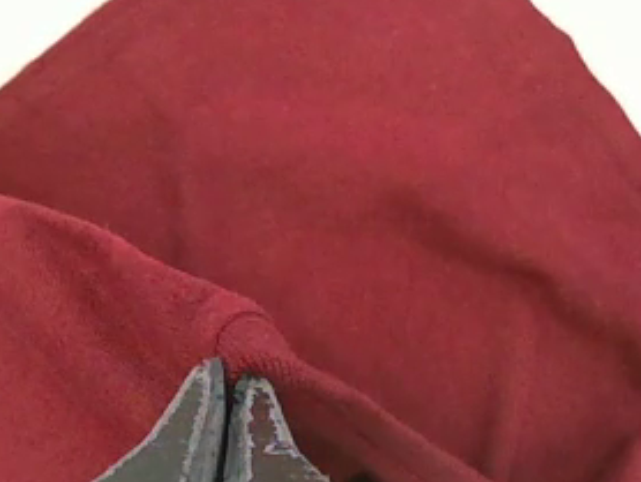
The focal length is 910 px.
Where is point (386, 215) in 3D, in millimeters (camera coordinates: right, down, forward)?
(25, -9, 348)

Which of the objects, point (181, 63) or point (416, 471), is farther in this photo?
point (181, 63)

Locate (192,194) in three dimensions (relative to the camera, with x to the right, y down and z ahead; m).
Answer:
(-0.046, -0.016, 0.324)

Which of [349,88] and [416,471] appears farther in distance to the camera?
[349,88]

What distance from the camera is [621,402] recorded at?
1.196 feet

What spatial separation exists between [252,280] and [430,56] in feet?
0.406

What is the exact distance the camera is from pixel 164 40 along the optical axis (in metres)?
0.336

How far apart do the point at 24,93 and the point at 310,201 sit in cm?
10.9

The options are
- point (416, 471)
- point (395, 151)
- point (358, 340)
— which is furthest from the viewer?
point (395, 151)

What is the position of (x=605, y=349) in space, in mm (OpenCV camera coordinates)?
(115, 44, 369)

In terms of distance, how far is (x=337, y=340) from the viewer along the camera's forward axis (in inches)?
12.90

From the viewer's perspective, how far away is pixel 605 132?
39.3 centimetres

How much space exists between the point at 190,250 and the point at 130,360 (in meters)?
0.061

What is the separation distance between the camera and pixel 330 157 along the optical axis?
1.136 feet

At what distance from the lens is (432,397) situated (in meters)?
0.337

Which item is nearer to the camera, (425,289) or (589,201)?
(425,289)

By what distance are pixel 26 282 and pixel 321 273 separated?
0.109 meters

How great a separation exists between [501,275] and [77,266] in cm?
17.1

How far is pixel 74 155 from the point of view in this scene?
0.314 metres

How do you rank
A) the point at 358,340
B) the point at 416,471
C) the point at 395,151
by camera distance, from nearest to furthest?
the point at 416,471
the point at 358,340
the point at 395,151

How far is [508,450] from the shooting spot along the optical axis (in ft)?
1.106

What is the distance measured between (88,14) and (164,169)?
65mm

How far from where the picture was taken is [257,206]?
0.331 m
